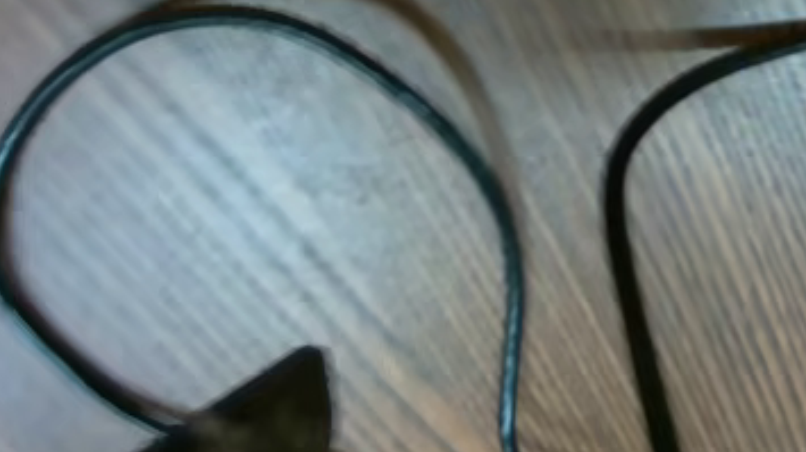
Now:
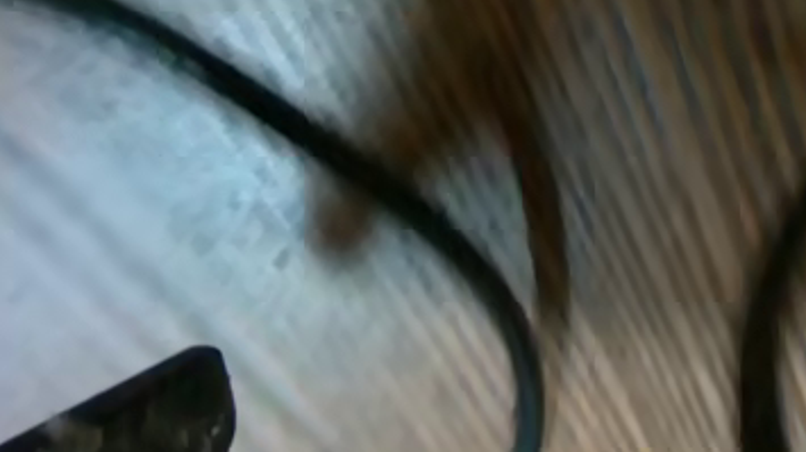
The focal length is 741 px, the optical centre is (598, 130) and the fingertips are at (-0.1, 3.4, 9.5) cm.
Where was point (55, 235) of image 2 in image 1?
[222, 192]
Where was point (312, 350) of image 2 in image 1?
[378, 260]
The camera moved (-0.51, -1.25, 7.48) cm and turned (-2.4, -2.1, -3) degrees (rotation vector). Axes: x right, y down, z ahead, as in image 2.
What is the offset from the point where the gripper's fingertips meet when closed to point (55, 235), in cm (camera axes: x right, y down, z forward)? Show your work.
Match in image 1: (222, 192)
Lens distortion: small
Without the rotation = (222, 192) rotated by (2.4, 2.1, 3) degrees = (254, 141)
Shift in x = 254 - 55 = 199 px
Pixels from centre = 254 - 598 = -344 px
Depth = (focal length · move right - pixels from centre · move ahead) / shift = (741 · (-0.51) - (-344) · 7.48) / 199 = (-377.91 - (-2573.12)) / 199 = 2195.21 / 199 = 11.0 cm
Right of the camera = (x - centre x) · depth / focal length = (55 - 598) · 11.0 / 741 = -8.1 cm
Down from the camera = (y - centre y) · depth / focal length = (235 - 130) · 11.0 / 741 = 1.6 cm
From the fingertips = (right, down, depth) - fingertips = (-8.1, 1.6, 11.0) - (-0.1, 3.4, 9.5) = (-8.0, -1.8, 1.5) cm
Between the fingers? no
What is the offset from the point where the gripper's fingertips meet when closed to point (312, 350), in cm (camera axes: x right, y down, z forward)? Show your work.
Match in image 1: (378, 260)
Lens distortion: small
Without the rotation = (378, 260) rotated by (2.4, 2.1, 3) degrees = (403, 216)
Shift in y = 216 - 350 = -134 px
Pixels from centre = 216 - 130 = 86 px
Depth = (focal length · move down - pixels from centre · move ahead) / shift = (741 · (-1.25) - 86 · 7.48) / (-134) = (-926.25 - 643.28) / (-134) = -1569.53 / (-134) = 11.7 cm
Right of the camera = (x - centre x) · depth / focal length = (312 - 598) · 11.7 / 741 = -4.5 cm
Down from the camera = (y - centre y) · depth / focal length = (350 - 130) · 11.7 / 741 = 3.5 cm
From the fingertips = (right, down, depth) - fingertips = (-4.5, 3.5, 11.7) - (-0.1, 3.4, 9.5) = (-4.4, 0.1, 2.2) cm
Between the fingers? no
